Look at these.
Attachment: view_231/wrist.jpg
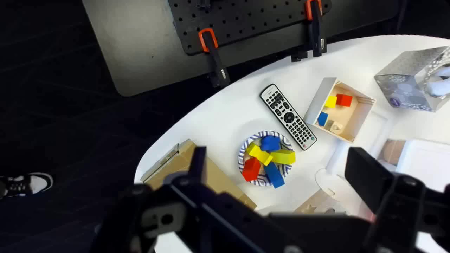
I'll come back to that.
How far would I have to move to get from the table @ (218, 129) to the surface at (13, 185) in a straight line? About 124.2 cm.
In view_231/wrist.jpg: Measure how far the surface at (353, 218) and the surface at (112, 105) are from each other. About 144.3 cm.
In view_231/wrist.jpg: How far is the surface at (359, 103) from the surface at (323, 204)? About 29.7 cm.
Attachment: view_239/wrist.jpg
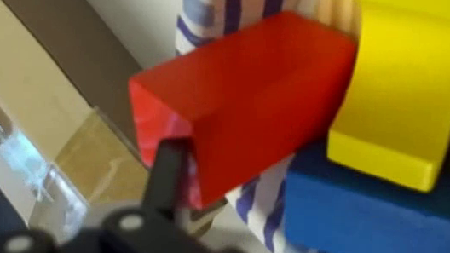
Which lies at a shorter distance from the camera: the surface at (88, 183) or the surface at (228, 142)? The surface at (228, 142).
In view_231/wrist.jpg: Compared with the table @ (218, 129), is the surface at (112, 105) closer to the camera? No.
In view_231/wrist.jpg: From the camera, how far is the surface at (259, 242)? About 7.3 cm.
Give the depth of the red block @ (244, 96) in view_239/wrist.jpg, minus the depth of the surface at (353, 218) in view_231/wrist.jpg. 6.9 cm.
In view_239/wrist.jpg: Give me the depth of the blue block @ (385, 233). About 17.5 cm.
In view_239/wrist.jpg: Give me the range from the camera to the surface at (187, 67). About 17.4 cm.
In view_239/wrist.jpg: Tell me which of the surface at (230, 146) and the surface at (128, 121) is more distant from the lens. The surface at (128, 121).
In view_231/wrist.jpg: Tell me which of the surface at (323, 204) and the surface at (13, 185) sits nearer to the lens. The surface at (323, 204).
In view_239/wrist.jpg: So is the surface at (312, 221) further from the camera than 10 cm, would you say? Yes.
